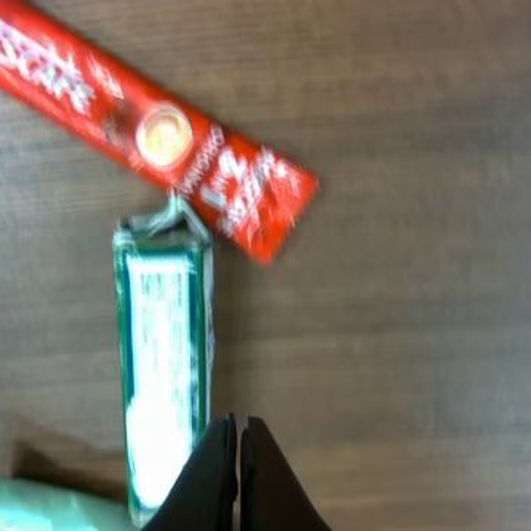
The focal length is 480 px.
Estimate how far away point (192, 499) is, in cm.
6.1
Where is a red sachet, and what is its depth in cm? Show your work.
Position in the image: (247, 191)
Endpoints: (67, 127), (111, 57)
Span in pixels = √((111 - 67)² + (127 - 57)²) = 83 px
True span ≈ 2.7 cm
Depth = focal length × true span / span in pixels = 480 × 2.7 / 83 = 15.6 cm
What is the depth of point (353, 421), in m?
0.187
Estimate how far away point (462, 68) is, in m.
0.159
